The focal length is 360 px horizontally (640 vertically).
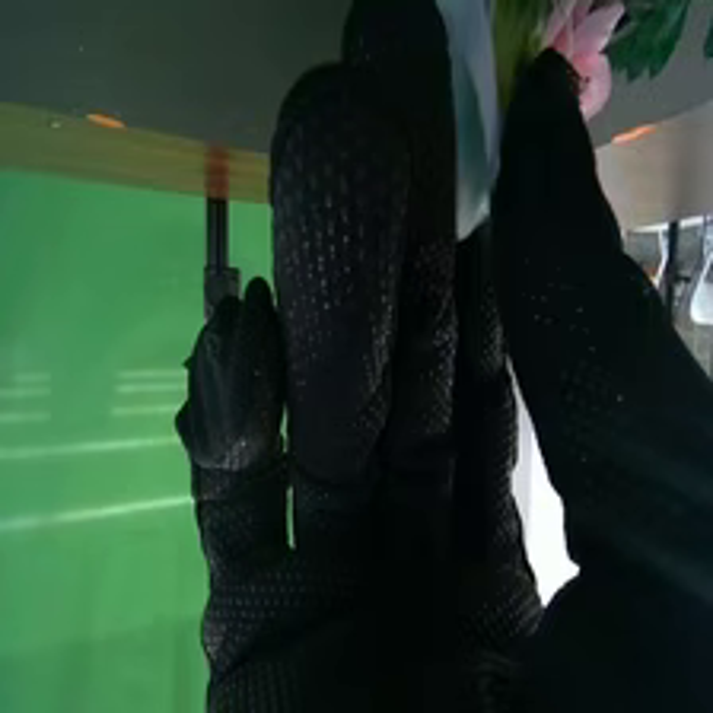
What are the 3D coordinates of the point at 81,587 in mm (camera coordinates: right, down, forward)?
(-829, 390, 1059)

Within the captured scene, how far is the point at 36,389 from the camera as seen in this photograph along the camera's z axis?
38.77 inches

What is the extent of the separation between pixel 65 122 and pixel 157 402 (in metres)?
1.001

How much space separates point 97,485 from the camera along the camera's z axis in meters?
1.058

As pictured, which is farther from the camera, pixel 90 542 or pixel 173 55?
pixel 90 542

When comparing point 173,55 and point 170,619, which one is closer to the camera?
point 173,55

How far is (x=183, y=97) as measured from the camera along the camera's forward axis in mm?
198

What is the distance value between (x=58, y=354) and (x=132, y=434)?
0.222 m

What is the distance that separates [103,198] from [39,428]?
0.399 metres

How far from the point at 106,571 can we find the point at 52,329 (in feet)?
1.406

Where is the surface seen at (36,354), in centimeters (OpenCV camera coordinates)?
(-89.0, 0.1, 98.2)

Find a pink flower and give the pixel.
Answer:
[587, 36]

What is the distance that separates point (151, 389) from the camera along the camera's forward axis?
1098 mm

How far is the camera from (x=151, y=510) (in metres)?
1.116

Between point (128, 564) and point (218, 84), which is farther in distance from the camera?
point (128, 564)

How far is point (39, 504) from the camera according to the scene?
1.002m

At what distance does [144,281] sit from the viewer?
3.514ft

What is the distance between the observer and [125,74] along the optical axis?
0.594ft
